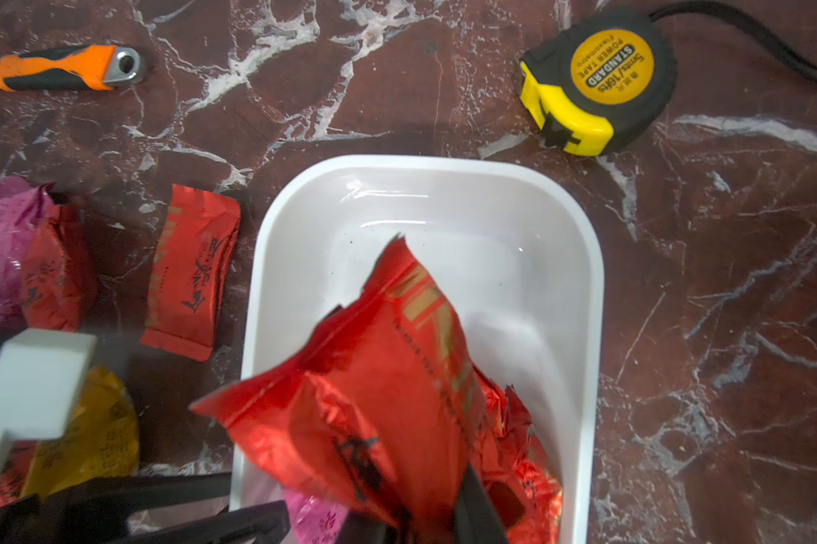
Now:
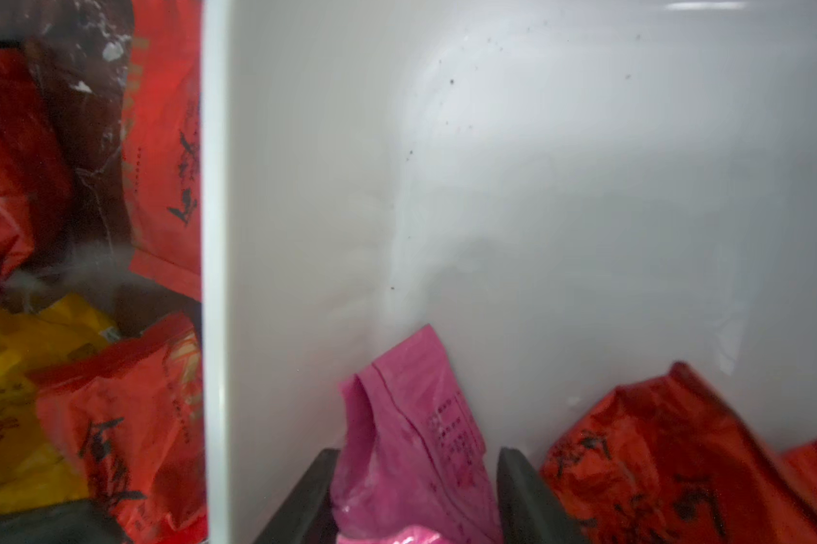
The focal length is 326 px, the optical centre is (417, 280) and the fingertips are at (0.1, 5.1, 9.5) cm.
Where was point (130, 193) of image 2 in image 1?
[154, 292]
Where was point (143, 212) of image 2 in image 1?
[162, 304]
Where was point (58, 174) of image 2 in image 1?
[91, 280]
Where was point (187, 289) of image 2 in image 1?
[187, 352]
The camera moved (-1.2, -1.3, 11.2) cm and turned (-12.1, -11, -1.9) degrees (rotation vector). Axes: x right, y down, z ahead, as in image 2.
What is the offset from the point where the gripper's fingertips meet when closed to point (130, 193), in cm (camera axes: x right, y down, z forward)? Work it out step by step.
Match in image 1: (154, 292)
Lens distortion: small
Without the rotation = (154, 292) rotated by (12.1, 11, 1.9) degrees = (242, 218)
Parallax in x = 242 − 130 = 112 px
Pixels from centre = 242 − 417 = -175 px
Depth = (focal length × move right − pixels from centre × move ahead) ÷ parallax = (326 × (-1.2) − (-175) × 11.2) ÷ 112 = (-391.2 − (-1960)) ÷ 112 = 1568.8 ÷ 112 = 14.0 cm
Right of the camera ≈ -12.4 cm
Down from the camera ≈ -3.5 cm
Offset = (right, down, depth) − fingertips = (-12.4, -3.5, 14.0) − (0.1, 5.1, 9.5) = (-12.5, -8.6, 4.5) cm
Is that point where the fingertips would close? no
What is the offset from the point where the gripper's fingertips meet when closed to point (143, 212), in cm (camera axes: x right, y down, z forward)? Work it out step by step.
Match in image 1: (162, 304)
Lens distortion: small
Without the rotation = (162, 304) rotated by (12.1, 11, 1.9) degrees = (250, 229)
Parallax in x = 250 − 143 = 107 px
Pixels from centre = 250 − 417 = -167 px
Depth = (focal length × move right − pixels from centre × move ahead) ÷ parallax = (326 × (-1.2) − (-167) × 11.2) ÷ 107 = (-391.2 − (-1870.4)) ÷ 107 = 1479.2 ÷ 107 = 13.8 cm
Right of the camera ≈ -11.6 cm
Down from the camera ≈ -2.6 cm
Offset = (right, down, depth) − fingertips = (-11.6, -2.6, 13.8) − (0.1, 5.1, 9.5) = (-11.7, -7.7, 4.3) cm
Is that point where the fingertips would close? no
